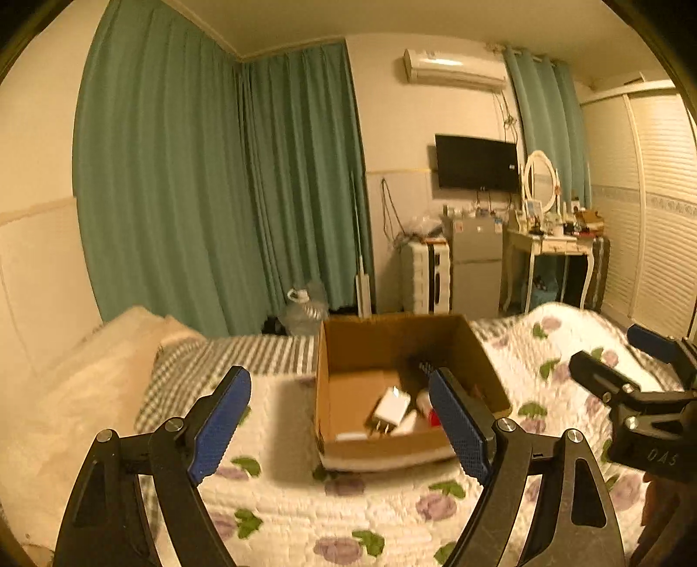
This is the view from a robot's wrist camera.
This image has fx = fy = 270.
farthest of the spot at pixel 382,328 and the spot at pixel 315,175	the spot at pixel 315,175
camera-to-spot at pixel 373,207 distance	1.97 m
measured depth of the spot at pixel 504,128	1.58 m
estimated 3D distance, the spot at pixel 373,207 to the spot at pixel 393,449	1.94 m
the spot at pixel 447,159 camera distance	1.69 m
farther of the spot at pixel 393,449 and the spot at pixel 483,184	the spot at pixel 483,184
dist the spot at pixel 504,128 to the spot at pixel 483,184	0.62 m
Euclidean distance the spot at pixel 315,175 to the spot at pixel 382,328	1.87 m
